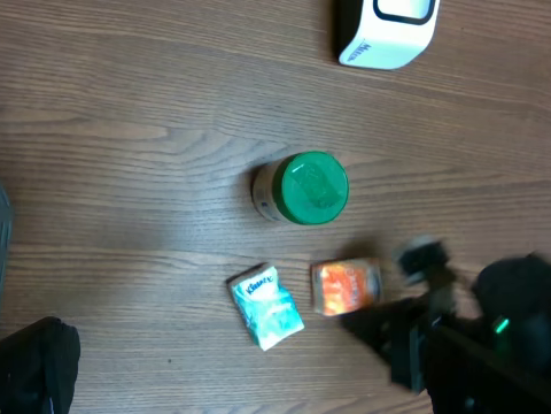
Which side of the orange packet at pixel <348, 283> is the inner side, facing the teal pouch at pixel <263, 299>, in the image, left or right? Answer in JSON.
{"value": "left"}
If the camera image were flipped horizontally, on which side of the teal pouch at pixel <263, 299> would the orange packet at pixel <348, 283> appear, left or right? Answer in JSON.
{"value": "left"}
